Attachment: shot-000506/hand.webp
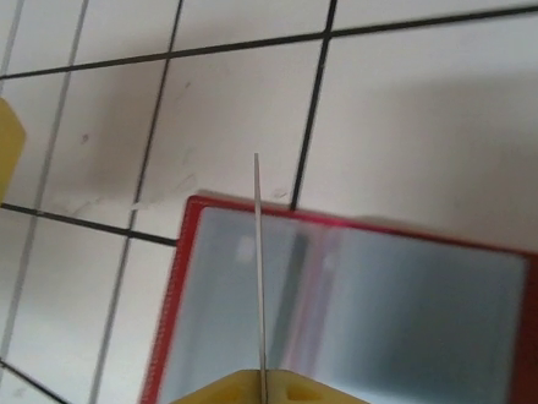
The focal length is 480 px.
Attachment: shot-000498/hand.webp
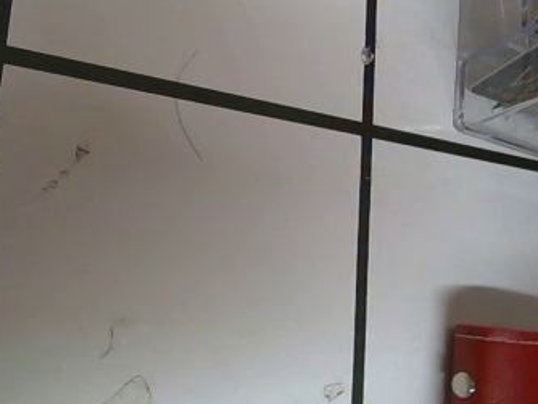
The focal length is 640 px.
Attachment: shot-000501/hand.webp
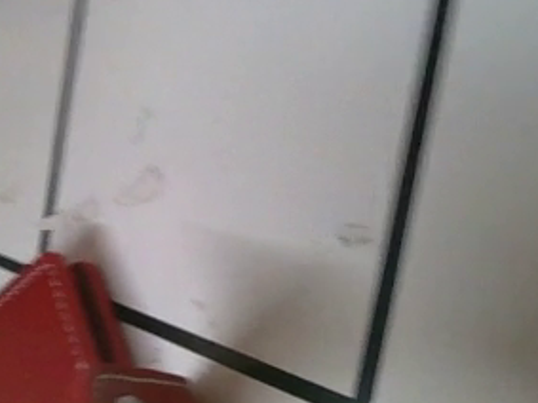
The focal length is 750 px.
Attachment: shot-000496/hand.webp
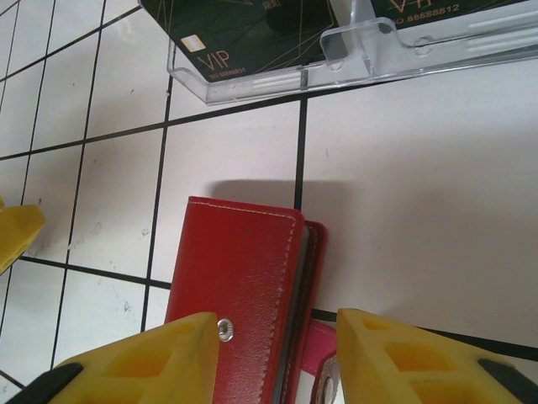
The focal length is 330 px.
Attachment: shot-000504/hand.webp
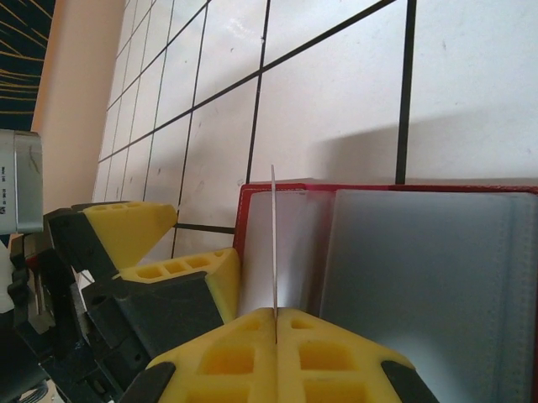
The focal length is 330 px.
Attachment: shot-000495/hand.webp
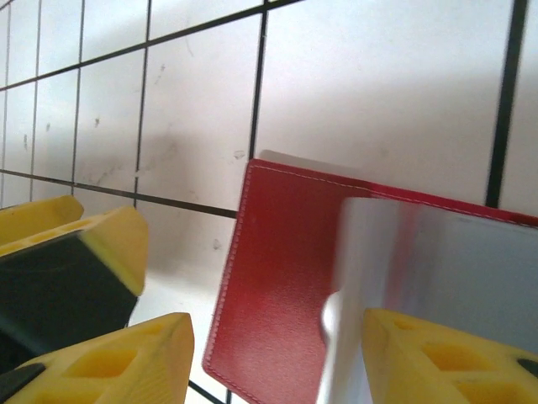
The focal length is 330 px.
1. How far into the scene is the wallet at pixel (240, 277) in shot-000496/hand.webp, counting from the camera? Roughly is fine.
134 millimeters
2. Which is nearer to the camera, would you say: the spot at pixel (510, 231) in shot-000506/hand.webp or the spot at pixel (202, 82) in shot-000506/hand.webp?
the spot at pixel (510, 231) in shot-000506/hand.webp
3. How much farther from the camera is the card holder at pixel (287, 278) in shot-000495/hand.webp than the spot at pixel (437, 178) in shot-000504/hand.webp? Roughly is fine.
32 millimeters
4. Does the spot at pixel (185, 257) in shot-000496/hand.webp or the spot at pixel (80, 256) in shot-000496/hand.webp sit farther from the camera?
the spot at pixel (80, 256) in shot-000496/hand.webp
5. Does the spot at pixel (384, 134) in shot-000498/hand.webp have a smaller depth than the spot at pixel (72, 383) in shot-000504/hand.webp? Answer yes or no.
no
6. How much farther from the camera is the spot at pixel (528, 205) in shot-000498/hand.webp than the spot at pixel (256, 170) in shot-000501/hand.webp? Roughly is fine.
65 millimeters
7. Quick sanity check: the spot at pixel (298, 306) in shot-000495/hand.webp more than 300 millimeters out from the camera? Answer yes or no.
no
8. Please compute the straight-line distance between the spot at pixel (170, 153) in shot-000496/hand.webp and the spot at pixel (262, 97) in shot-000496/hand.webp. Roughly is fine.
71 millimeters
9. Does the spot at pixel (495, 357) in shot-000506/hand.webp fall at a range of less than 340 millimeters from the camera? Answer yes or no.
yes
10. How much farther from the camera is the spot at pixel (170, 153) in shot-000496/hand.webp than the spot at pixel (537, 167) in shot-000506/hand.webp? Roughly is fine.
55 millimeters
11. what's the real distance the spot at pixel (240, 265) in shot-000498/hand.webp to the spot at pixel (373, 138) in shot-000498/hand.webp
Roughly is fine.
55 millimeters
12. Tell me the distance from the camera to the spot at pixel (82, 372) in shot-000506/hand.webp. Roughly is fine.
256 millimeters
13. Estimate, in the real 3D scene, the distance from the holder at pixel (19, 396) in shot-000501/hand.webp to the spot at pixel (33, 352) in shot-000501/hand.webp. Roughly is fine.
12 millimeters
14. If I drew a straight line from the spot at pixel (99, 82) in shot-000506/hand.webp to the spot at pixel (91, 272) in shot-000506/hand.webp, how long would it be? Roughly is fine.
119 millimeters
